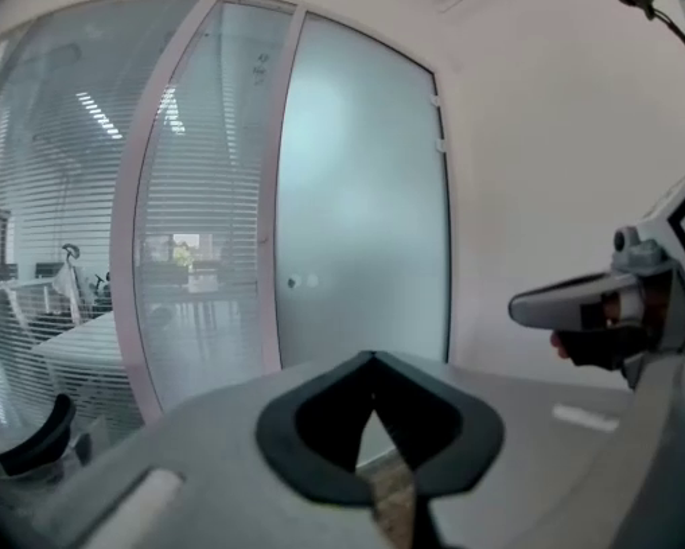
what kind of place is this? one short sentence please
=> it looks like an office with glass partitions.
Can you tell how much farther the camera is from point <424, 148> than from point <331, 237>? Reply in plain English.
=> Around 0.150 m, I think.
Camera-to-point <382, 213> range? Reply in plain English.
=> I'd estimate 0.762 m.
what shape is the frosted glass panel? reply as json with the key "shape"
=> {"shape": "rectangle"}
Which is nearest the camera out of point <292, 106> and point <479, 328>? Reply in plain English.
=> Point <292, 106> is the nearer one.
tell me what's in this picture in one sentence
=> a wide-angle view past a black gripper shows a grey surface, a frosted glass door, glass partitions with blinds, and part of another robotic device on the right.
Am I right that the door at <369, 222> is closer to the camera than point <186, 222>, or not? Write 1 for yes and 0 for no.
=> 0
